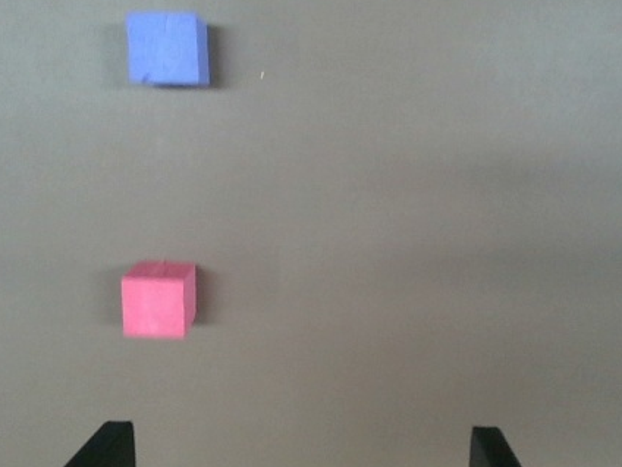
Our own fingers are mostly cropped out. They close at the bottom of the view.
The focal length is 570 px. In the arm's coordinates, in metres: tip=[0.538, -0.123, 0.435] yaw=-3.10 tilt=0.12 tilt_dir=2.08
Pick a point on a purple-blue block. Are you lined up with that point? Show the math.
Purple-blue block: at (166, 38)
Going straight down, the gripper lands at: (305, 219)
Offset right in the image ~ -0.116 m
Offset up in the image ~ 0.172 m
Image right, in the arm's axes = (cos(yaw), sin(yaw)) = (cos(-3.10), sin(-3.10)) = (-0.999, -0.042)
Image up, in the arm's axes = (-sin(yaw), cos(yaw)) = (0.042, -0.999)
Move = offset right * image right + offset up * image up = -0.116 * (-0.999, -0.042) + 0.172 * (0.042, -0.999) = (0.123, -0.167) m
Goal = tip + move = (0.538, -0.123) + (0.123, -0.167) = (0.661, -0.290) m
Distance to move = sqrt(0.123**2 + (-0.167)**2) = 0.207 m
Lined up (within 0.02 m)? 0.207 >= 0.02, so no
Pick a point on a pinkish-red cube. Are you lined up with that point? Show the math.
Pinkish-red cube: at (160, 309)
Going straight down, the gripper lands at: (305, 219)
Offset right in the image ~ -0.143 m
Offset up in the image ~ -0.076 m
Image right, in the arm's axes = (cos(yaw), sin(yaw)) = (cos(-3.10), sin(-3.10)) = (-0.999, -0.042)
Image up, in the arm's axes = (-sin(yaw), cos(yaw)) = (0.042, -0.999)
Move = offset right * image right + offset up * image up = -0.143 * (-0.999, -0.042) + (-0.076) * (0.042, -0.999) = (0.140, 0.082) m
Goal = tip + move = (0.538, -0.123) + (0.140, 0.082) = (0.678, -0.041) m
Distance to move = sqrt(0.140**2 + 0.082**2) = 0.162 m
Lined up (within 0.02 m)? 0.162 >= 0.02, so no
